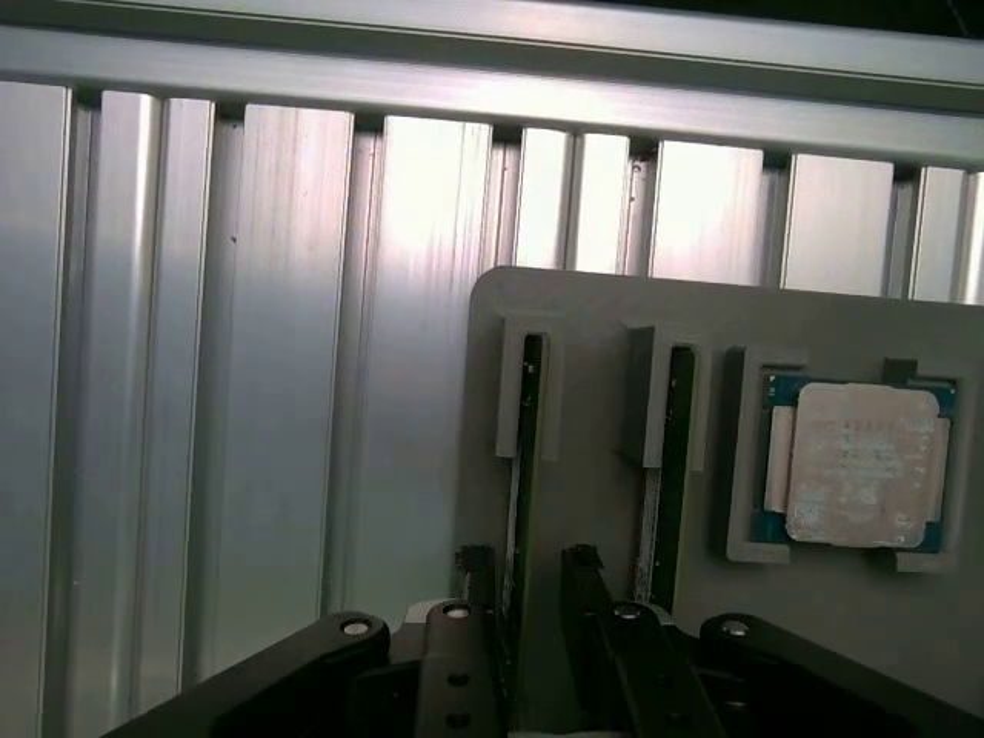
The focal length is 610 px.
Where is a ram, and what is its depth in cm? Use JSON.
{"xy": [528, 448], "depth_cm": 14.9}
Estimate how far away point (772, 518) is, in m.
0.162
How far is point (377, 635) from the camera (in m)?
0.098
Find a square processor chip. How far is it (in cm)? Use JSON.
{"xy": [852, 463], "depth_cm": 15.9}
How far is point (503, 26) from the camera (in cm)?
17.1
